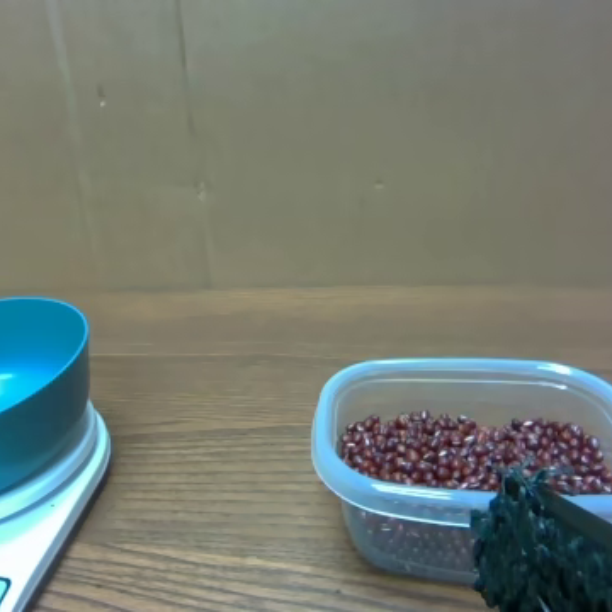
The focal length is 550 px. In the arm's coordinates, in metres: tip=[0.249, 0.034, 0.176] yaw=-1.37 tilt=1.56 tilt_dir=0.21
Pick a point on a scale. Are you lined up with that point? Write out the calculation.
Scale: at (4, 551)
Spot straight below the gripper: below the image
Error right in the image ~ -0.141 m
Error up in the image ~ 0.142 m
Image right, in the arm's axes = (cos(yaw), sin(yaw)) = (cos(-1.37), sin(-1.37)) = (0.199, -0.980)
Image up, in the arm's axes = (-sin(yaw), cos(yaw)) = (0.980, 0.199)
Move = error right * image right + error up * image up = -0.141 * (0.199, -0.980) + 0.142 * (0.980, 0.199) = (0.111, 0.166) m
New position = tip + move = (0.249, 0.034) + (0.111, 0.166) = (0.360, 0.200) m
Length of the move = sqrt(0.111**2 + 0.166**2) = 0.200 m
Lined up (within 0.02 m)? 0.200 >= 0.02, so no
